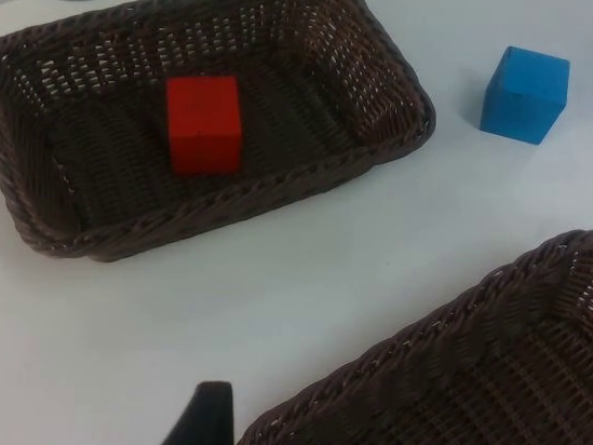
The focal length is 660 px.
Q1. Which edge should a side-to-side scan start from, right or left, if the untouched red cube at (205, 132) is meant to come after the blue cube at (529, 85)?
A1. right

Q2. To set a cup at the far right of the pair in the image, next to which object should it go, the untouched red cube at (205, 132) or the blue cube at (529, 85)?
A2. the blue cube

